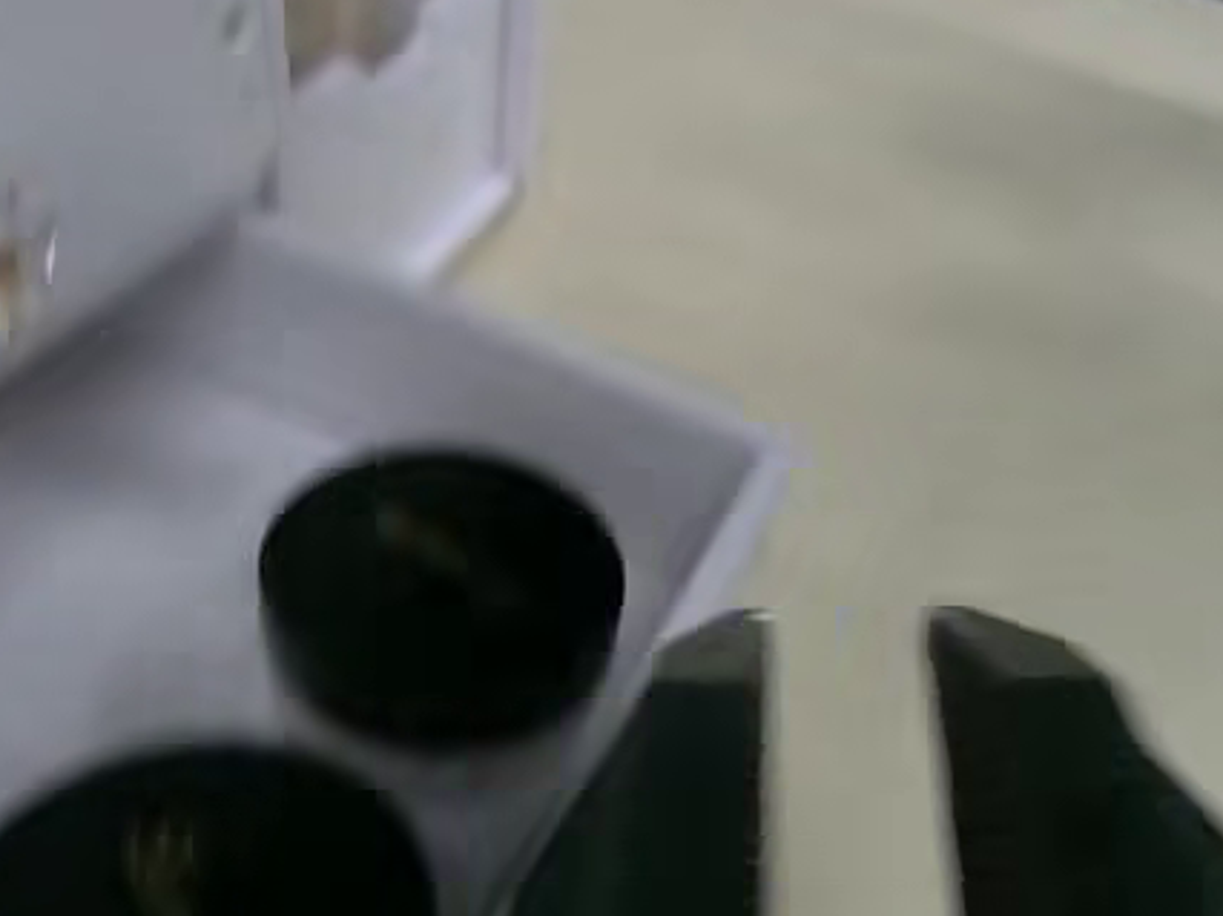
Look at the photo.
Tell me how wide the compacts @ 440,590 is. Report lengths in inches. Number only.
1.9
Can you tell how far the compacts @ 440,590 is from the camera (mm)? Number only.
160
